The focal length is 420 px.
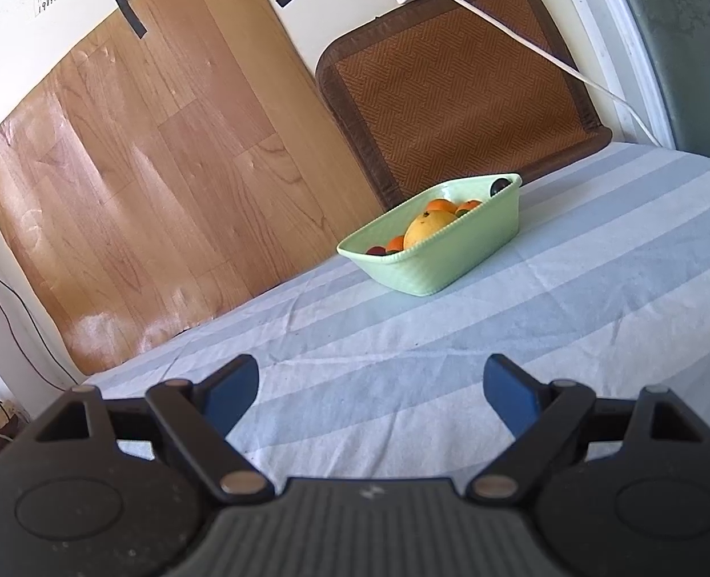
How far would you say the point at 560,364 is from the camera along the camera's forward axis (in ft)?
0.767

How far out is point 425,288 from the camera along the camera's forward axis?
383 millimetres

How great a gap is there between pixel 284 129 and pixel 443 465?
1.833 feet

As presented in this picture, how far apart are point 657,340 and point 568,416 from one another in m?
0.182

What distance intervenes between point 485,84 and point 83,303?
34.50 inches

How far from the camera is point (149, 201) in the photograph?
27.03 inches

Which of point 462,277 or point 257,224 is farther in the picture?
point 257,224

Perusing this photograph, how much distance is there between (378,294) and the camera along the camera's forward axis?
1.481 ft

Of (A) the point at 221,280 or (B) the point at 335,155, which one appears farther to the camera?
(A) the point at 221,280

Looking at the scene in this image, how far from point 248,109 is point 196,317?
38.9 centimetres

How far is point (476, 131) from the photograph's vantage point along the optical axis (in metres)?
0.600

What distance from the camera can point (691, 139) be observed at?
445 mm

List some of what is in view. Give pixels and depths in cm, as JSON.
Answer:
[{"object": "pale green basket", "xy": [436, 265], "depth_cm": 37.0}, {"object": "dark round fruit", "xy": [499, 186], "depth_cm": 40.5}, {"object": "large yellow-orange fruit", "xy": [428, 231], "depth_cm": 37.9}]

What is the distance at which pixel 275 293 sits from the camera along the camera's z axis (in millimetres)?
681

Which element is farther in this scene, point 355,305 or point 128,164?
point 128,164

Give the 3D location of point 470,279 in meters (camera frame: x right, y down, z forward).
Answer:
(0.105, -0.008, 0.377)

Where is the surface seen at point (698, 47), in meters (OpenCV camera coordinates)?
(0.417, -0.284, 0.326)

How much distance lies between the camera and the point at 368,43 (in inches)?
21.41
